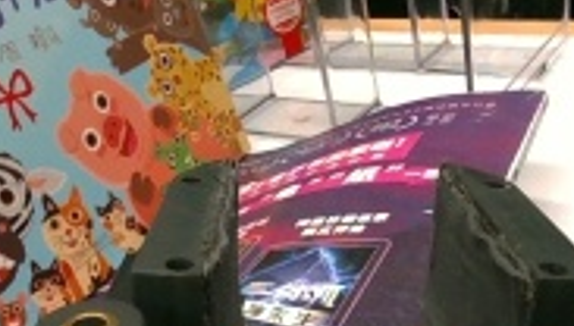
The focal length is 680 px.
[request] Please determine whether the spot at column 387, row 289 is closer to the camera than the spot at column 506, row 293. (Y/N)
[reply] N
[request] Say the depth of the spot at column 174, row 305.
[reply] The spot at column 174, row 305 sits about 7.4 cm away.
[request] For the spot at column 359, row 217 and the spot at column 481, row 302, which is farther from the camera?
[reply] The spot at column 359, row 217 sits farther back.
